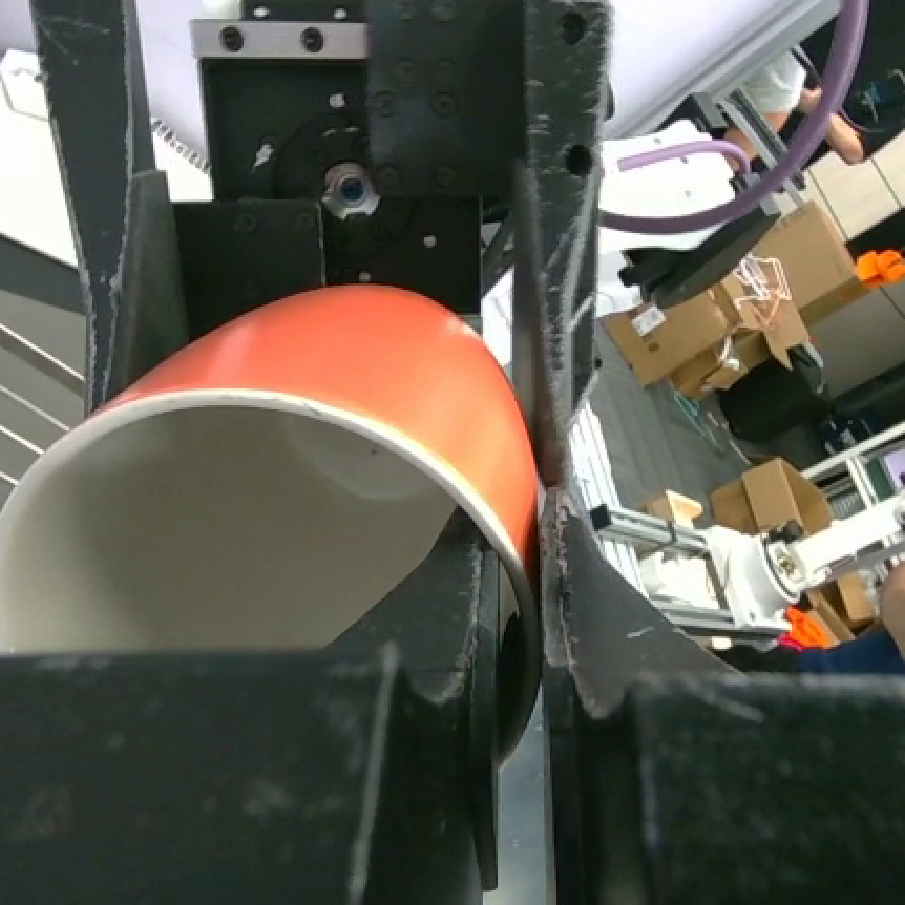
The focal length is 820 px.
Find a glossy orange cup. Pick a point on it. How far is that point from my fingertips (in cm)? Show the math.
Where the fingertips would meet: pixel (522, 508), depth ≈ 14.9 cm
Glossy orange cup: pixel (242, 504), depth ≈ 16.6 cm
Ahead = object depth - fingertip depth = 16.6 - 14.9 = 1.7 cm
Right of the fingertips ≈ -5.6 cm
Down from the fingertips ≈ 0.2 cm
Straight-line distance = √(ahead² + right² + down²) = √(1.7² + (-5.6)² + 0.2²) = 5.9 cm
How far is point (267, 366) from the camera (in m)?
0.112
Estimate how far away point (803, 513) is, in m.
3.113
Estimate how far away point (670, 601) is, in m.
1.037
